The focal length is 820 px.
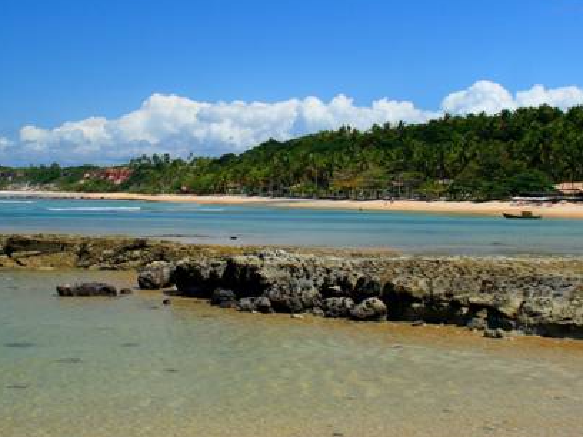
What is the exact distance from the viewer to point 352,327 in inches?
725

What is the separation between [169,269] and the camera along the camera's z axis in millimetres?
25320

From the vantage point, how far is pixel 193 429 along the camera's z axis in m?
10.6

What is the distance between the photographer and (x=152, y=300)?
890 inches

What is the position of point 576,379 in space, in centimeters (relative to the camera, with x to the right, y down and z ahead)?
(447, 250, 1326)

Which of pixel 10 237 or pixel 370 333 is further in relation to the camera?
pixel 10 237

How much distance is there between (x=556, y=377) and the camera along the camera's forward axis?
1337cm

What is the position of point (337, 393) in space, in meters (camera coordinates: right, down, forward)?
(0.68, 2.55, 12.41)

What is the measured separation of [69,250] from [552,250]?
20.6 m

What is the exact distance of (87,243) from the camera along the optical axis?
33130 mm

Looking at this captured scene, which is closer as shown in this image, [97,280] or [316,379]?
[316,379]

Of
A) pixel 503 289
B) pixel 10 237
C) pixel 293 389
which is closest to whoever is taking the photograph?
pixel 293 389

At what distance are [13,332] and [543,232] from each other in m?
43.2

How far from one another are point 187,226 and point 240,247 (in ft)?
96.3

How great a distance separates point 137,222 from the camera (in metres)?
69.1

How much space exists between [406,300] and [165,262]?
10707 mm

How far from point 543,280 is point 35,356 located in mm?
11634

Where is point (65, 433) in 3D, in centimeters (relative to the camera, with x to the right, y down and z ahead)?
(-278, 261, 1033)

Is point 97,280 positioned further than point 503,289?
Yes

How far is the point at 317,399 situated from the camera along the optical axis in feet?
39.7

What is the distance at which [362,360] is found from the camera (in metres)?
14.8

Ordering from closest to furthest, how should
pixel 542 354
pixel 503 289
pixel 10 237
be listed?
pixel 542 354, pixel 503 289, pixel 10 237

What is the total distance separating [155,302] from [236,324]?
4.35m
